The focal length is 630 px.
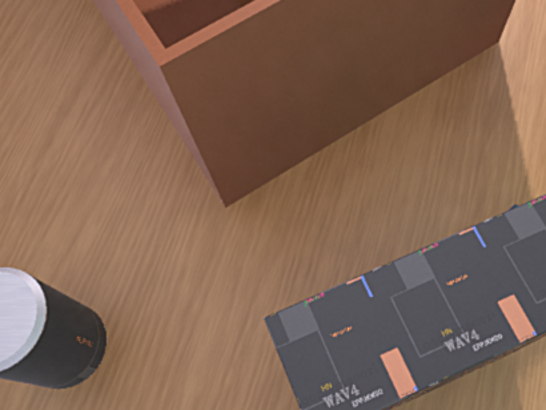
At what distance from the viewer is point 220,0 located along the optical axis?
61.7 centimetres

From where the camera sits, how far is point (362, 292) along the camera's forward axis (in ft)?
1.034

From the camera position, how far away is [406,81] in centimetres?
53.4

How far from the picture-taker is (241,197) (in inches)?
21.37

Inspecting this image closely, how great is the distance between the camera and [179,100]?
0.373 meters

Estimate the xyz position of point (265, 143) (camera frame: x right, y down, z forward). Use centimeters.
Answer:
(-0.6, -4.8, 48.2)

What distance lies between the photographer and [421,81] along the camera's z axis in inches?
21.72

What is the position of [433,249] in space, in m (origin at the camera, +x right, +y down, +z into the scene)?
(0.082, 0.023, 0.319)

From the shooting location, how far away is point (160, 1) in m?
0.623

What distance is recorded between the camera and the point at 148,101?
1.926 feet
